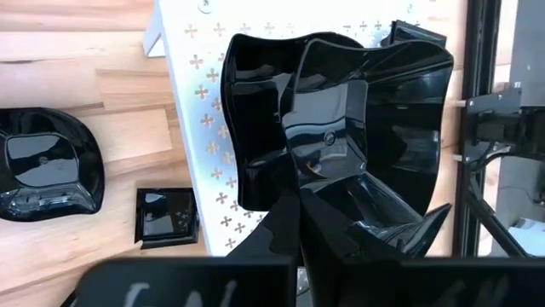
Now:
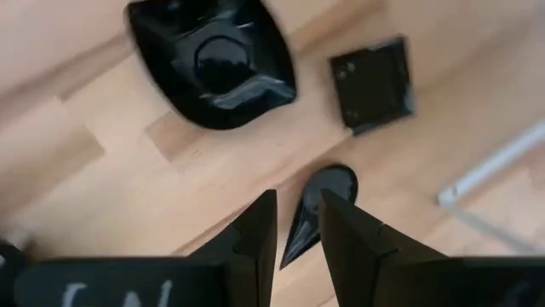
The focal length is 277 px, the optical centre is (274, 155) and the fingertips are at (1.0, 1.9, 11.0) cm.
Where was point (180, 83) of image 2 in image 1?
out of view
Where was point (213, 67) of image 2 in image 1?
[32, 164]
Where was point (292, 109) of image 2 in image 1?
[95, 215]
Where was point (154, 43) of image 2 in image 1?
out of view
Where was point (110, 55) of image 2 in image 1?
out of view
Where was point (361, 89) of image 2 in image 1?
[156, 216]
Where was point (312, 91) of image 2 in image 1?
[117, 207]
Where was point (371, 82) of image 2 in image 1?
[166, 212]
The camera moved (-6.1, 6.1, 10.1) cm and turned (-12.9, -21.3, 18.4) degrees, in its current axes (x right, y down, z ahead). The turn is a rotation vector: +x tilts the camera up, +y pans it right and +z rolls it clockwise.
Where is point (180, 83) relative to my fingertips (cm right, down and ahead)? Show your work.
In image 1: out of view, so can't triangulate
Estimated depth: about 17.7 cm
Right of the camera = (x - centre x) * depth / focal length = (180 - 274) * 17.7 / 277 = -6.0 cm
Down from the camera = (y - centre y) * depth / focal length = (83 - 155) * 17.7 / 277 = -4.6 cm
From the fingertips = (right, down, depth) - fingertips = (-6.0, -4.6, 17.7) - (1.0, 1.9, 11.0) = (-7.0, -6.5, 6.7) cm
Would closing now pinch that exact spot? no
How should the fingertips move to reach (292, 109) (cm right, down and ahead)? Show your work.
In image 1: (95, 215)
Lens distortion: small
Corrected for the turn = (95, 215) rotated by (12.9, 21.3, -18.4) degrees = (233, 178)
Shift in y = 178 - 109 = 69 px
Pixels from centre = 178 - 155 = 23 px
Depth = (focal length * move down - pixels from centre * move ahead) / shift = (277 * 6.1 - 23 * 10.1) / 69 = (1689.7 - 232.3) / 69 = 1457.4 / 69 = 21.1 cm
Right of the camera = (x - centre x) * depth / focal length = (292 - 274) * 21.1 / 277 = 1.4 cm
Down from the camera = (y - centre y) * depth / focal length = (109 - 155) * 21.1 / 277 = -3.5 cm
From the fingertips = (right, down, depth) - fingertips = (1.4, -3.5, 21.1) - (1.0, 1.9, 11.0) = (0.4, -5.4, 10.1) cm
Would closing now pinch that exact spot? no
